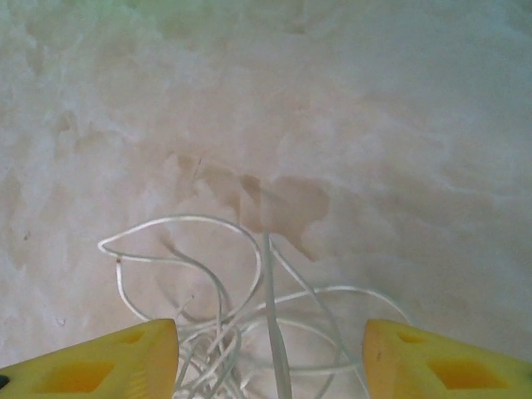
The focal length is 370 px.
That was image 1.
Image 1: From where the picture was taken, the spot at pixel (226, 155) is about 6.3 inches away.
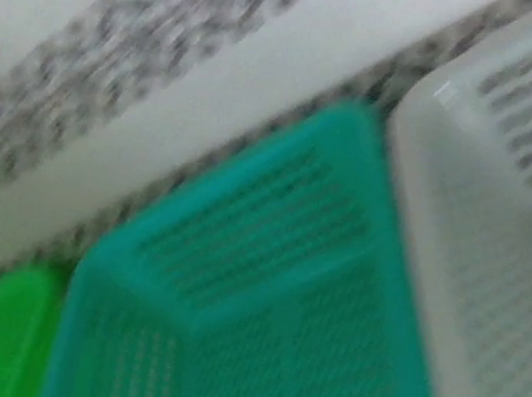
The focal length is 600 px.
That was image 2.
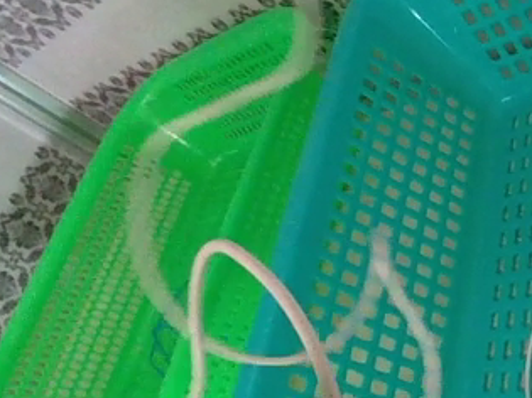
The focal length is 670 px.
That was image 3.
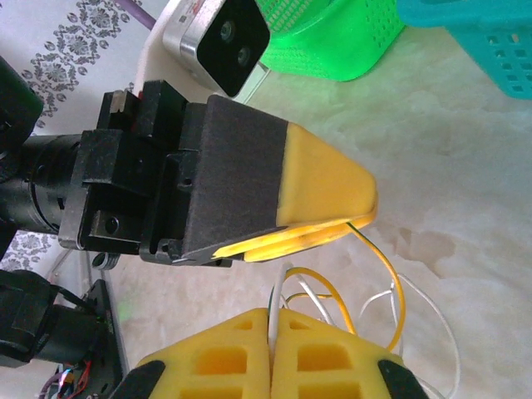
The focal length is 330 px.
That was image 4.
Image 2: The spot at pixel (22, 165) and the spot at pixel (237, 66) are 7.9 inches apart.
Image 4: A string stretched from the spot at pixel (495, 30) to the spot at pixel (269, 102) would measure 12.3 inches.
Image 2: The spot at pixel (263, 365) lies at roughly 16.8 inches from the camera.
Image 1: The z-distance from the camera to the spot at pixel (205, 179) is 6.4 inches.
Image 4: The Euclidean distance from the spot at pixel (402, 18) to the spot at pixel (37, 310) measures 16.9 inches.
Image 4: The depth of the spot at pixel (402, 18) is 7.4 inches.
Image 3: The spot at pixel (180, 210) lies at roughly 24.1 inches from the camera.
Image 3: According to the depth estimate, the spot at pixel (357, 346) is 11.6 inches from the camera.
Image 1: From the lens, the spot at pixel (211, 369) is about 5.6 inches away.
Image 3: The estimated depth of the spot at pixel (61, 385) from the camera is 21.3 inches.
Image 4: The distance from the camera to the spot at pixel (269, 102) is 17.8 inches.
